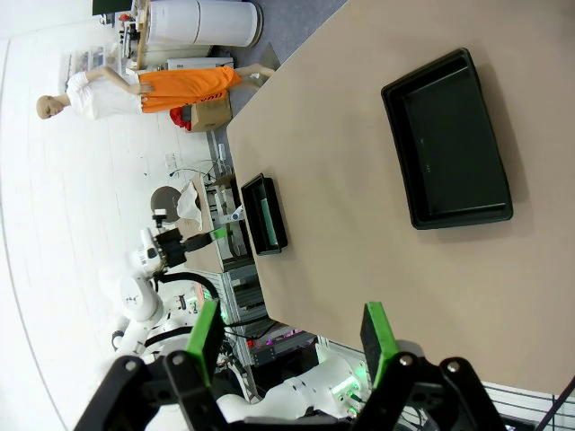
The distance from the camera to the surface at 101,19 is two hundred eighty-nine centimetres.
The distance from the surface at 101,19 to the surface at 137,30 is one hundred twenty-eight centimetres.
Between the surface at 40,344 and the surface at 446,15, the one that comes first in depth is the surface at 446,15.
Checking the surface at 325,357 against the surface at 104,312, the one with less depth is the surface at 325,357.
Measured in 3D, the distance from the surface at 325,357 to the surface at 207,21 is two hundred thirty-five centimetres.
